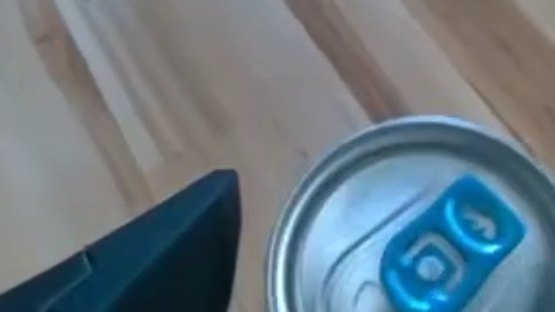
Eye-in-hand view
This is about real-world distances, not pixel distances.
Distance (point <83, 191>, point <105, 54>): 0.06 m
distance camera to point <105, 54>: 0.29 m
point <162, 99>–point <76, 235> distance: 0.06 m
farther target (point <83, 191>, point <486, 139>): Point <83, 191>
point <162, 99> camera distance: 0.27 m
distance camera to point <519, 203>: 0.10 m
